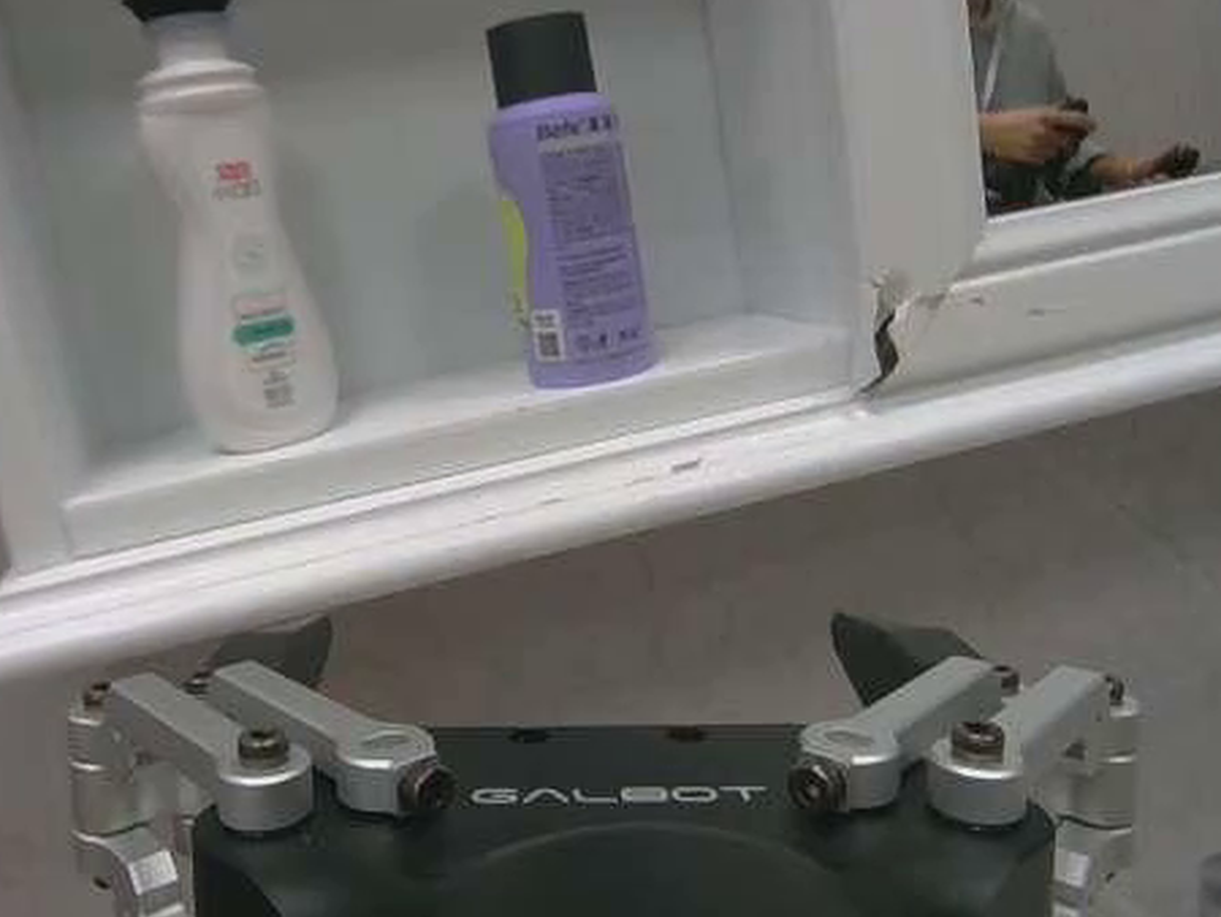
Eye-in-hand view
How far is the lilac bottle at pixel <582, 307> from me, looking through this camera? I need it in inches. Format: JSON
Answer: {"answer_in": 13.8}
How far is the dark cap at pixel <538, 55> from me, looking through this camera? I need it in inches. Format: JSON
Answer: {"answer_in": 13.4}
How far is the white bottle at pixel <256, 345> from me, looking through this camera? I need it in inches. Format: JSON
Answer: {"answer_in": 13.3}
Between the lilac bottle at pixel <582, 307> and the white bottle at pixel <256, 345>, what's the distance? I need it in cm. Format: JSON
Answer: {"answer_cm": 10.5}
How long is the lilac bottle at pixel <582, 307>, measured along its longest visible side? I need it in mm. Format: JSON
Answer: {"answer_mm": 119}
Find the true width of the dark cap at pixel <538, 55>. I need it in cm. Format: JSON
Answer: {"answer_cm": 3.2}
